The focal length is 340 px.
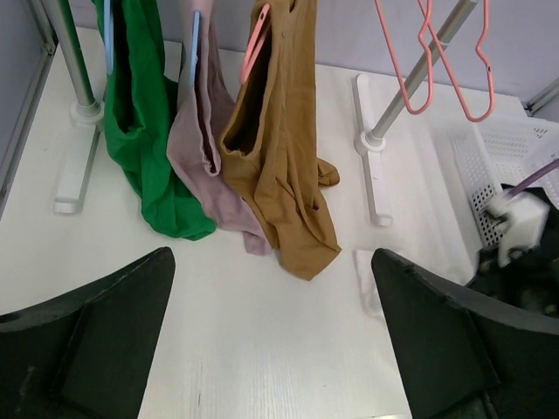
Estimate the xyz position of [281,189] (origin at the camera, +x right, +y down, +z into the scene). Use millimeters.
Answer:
(1, -38, 562)

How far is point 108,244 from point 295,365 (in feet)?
1.049

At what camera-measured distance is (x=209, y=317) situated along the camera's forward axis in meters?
0.481

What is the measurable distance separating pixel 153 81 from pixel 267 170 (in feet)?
0.626

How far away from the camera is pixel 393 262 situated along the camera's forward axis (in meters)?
0.127

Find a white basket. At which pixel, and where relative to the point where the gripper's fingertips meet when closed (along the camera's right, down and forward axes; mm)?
(515, 148), offset (524, -161, 599)

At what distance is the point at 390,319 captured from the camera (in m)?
0.128

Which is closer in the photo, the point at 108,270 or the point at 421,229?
the point at 108,270

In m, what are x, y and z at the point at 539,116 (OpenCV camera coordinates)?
(0.718, -0.267, 0.934)

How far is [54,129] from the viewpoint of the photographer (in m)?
0.549

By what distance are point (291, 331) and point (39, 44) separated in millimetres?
693

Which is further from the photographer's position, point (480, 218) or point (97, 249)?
point (480, 218)

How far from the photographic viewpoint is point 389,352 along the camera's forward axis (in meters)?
0.521

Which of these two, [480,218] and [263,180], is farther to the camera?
[480,218]

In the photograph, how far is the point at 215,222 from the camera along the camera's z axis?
1.743ft

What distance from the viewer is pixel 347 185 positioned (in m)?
0.641

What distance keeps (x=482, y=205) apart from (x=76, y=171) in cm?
71.4

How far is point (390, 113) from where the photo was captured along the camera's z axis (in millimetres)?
599
